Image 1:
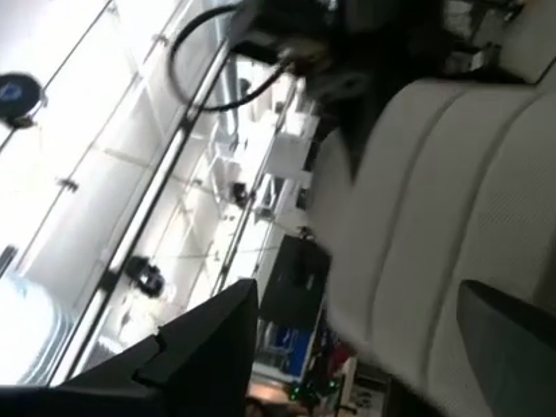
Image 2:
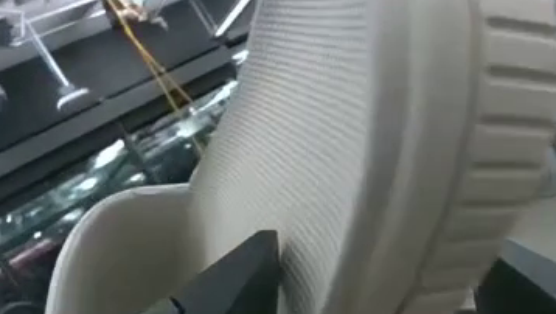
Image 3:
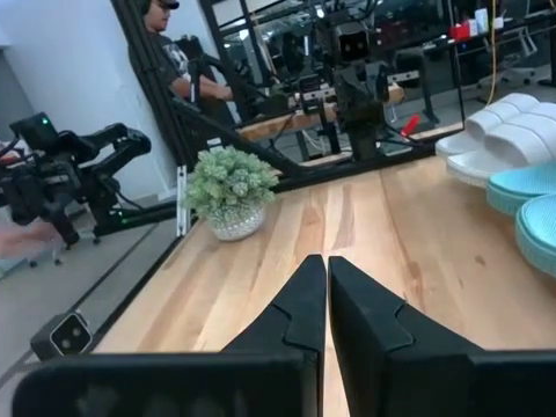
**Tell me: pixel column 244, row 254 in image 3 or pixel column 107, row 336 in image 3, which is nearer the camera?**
pixel column 107, row 336 in image 3

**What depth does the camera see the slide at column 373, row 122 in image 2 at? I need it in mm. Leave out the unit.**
68

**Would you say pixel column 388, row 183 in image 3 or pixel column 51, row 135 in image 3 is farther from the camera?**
pixel column 51, row 135 in image 3

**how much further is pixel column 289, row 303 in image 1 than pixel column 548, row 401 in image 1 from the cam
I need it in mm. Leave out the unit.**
2886

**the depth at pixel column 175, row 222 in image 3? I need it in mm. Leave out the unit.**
837

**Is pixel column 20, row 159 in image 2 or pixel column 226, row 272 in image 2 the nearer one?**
pixel column 226, row 272 in image 2

